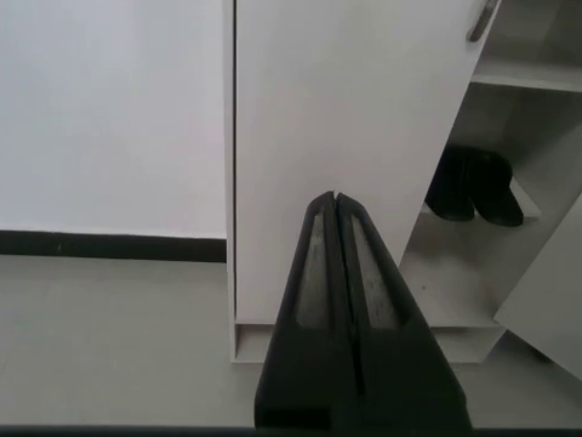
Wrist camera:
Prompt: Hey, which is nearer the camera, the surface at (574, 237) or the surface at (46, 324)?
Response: surface at (574, 237)

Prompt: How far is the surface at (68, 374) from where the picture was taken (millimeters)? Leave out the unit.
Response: 587

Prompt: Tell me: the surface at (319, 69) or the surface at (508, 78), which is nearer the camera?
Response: surface at (319, 69)

